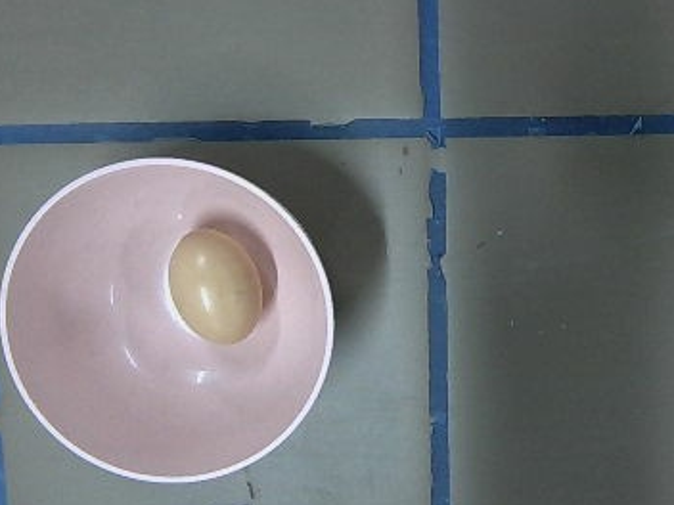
distance the point at column 485, row 301 and the egg at column 219, row 287
[cm] Format: JSON

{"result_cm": 13.5}

Tell me how far it is between the point at column 563, row 429 and the point at column 106, row 67. [cm] Format: JSON

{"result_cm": 30.3}

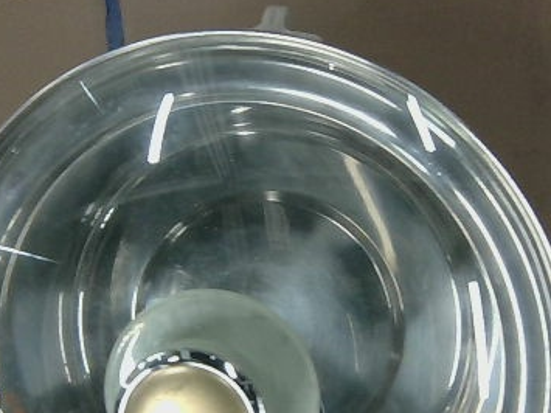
distance the point at column 295, row 121 and the point at column 472, row 101
[cm] Format: JSON

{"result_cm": 12.9}

Tell me how far it is between the point at column 160, row 264 and the point at column 502, row 233. [cm] Format: JSON

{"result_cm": 17.1}

